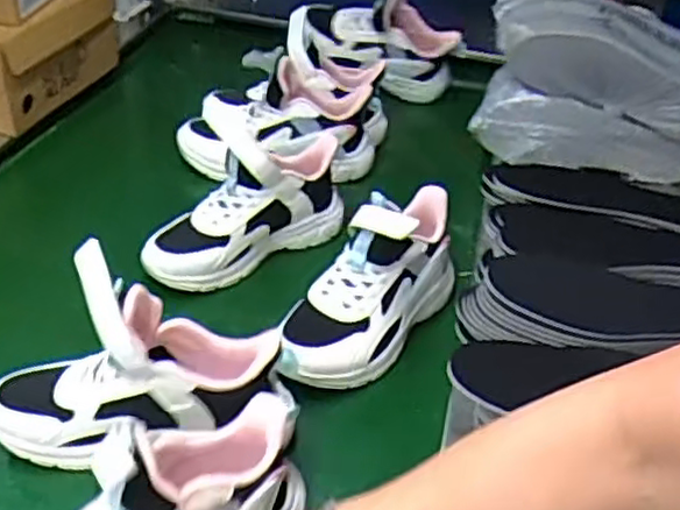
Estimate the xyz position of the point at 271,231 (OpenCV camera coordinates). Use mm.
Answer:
(-70, -24, 804)

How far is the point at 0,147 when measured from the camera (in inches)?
36.28

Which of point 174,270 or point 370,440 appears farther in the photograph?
point 174,270

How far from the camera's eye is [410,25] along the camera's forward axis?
1119mm

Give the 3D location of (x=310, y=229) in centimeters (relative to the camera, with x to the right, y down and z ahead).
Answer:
(-3.2, -2.6, 83.6)

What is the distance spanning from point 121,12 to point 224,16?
0.176 m

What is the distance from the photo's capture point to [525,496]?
36.7cm

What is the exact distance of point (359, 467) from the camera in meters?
0.631

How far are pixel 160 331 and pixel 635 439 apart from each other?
1.182 feet

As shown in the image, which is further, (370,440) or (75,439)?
(370,440)

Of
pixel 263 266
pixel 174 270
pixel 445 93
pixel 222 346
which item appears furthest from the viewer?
pixel 445 93

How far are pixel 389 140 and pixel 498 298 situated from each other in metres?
0.447

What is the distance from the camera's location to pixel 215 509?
475 mm

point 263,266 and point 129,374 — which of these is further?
point 263,266

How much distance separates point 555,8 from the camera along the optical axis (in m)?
0.925

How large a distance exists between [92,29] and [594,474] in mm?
949

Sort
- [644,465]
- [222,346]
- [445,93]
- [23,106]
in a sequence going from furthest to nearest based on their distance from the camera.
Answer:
1. [445,93]
2. [23,106]
3. [222,346]
4. [644,465]

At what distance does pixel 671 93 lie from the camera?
2.888ft

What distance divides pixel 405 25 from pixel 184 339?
0.679 meters

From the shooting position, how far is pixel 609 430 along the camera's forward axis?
0.349 metres

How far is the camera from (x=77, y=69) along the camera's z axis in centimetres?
104.1

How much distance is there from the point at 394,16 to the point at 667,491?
2.867ft

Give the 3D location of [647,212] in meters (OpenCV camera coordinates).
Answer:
(0.332, -0.045, 0.864)
